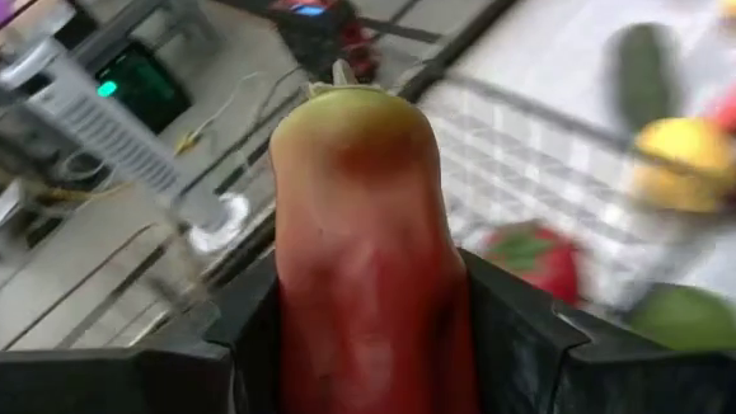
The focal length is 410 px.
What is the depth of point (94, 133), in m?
1.291
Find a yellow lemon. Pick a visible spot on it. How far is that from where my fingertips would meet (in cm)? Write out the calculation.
Where the fingertips would meet: at (371, 269), depth ≈ 11.0 cm
Yellow lemon: at (687, 141), depth ≈ 26.7 cm
Ahead = object depth − fingertip depth = 26.7 − 11.0 = 15.7 cm
Right of the fingertips ≈ 22.1 cm
Down from the fingertips ≈ -5.5 cm
Straight-line distance = √(ahead² + right² + down²) = √(15.7² + 22.1² + (-5.5)²) = 27.7 cm
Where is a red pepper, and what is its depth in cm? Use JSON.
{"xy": [530, 250], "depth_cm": 25.2}
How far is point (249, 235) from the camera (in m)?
0.430
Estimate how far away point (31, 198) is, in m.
2.465
